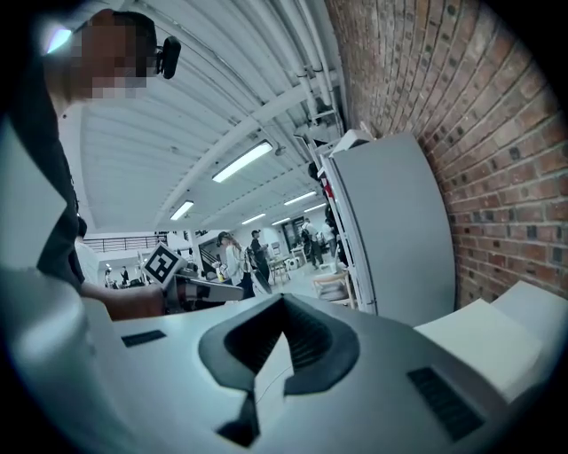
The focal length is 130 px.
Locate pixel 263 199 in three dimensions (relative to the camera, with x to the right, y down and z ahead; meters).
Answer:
(-0.727, -0.905, 4.088)

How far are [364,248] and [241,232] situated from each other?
4093 millimetres

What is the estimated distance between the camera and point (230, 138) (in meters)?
1.640

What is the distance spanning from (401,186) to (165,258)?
2.904 feet

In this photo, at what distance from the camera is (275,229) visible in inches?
161.69

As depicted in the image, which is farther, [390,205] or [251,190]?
[251,190]

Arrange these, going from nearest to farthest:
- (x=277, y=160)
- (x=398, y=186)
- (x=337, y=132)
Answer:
(x=398, y=186) → (x=337, y=132) → (x=277, y=160)

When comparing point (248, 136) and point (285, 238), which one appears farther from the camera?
point (285, 238)

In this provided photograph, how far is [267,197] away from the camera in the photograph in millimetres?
4056

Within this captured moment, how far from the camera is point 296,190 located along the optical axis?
3.891 metres

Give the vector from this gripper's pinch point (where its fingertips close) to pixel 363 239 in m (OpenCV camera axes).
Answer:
(0.386, 0.002, 0.495)

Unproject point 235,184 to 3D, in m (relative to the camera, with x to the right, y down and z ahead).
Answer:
(-1.305, -1.132, 3.217)

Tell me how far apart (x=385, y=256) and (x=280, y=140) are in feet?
7.978

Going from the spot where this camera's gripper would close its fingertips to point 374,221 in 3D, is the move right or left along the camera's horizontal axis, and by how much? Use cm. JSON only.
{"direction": "right", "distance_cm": 43.8}

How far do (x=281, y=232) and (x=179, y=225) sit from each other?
3256mm

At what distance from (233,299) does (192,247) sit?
4.505m

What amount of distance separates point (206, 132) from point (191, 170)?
85.3 cm

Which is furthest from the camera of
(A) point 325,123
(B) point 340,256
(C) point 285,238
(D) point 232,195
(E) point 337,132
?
(C) point 285,238

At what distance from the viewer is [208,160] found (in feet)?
6.081

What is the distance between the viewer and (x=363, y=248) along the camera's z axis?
604mm

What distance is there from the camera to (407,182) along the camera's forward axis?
504 millimetres

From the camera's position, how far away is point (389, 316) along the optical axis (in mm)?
534

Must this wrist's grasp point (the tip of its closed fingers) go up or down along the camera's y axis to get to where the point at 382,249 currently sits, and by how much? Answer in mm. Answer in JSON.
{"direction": "down", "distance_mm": 49}

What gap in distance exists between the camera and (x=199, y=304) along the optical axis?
198mm

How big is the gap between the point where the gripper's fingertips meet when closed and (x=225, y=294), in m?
0.156

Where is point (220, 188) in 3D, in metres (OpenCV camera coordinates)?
(-1.674, -1.028, 3.114)
